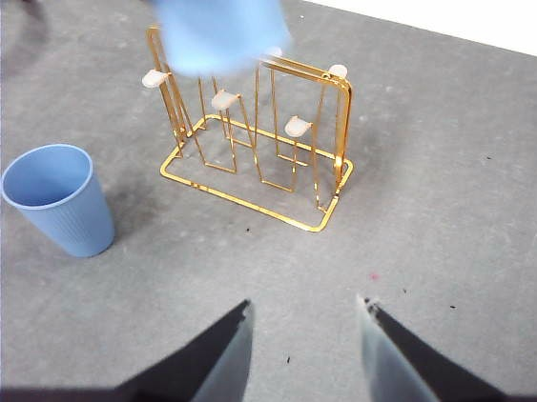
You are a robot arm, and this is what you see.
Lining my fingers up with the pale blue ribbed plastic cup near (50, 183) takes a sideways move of 27 cm to the left.
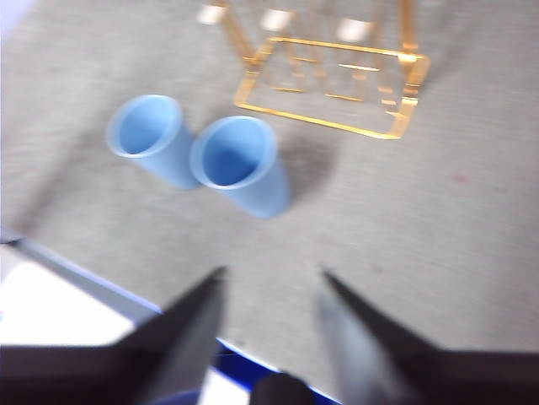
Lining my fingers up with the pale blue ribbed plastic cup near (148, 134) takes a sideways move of 16 cm to the left.
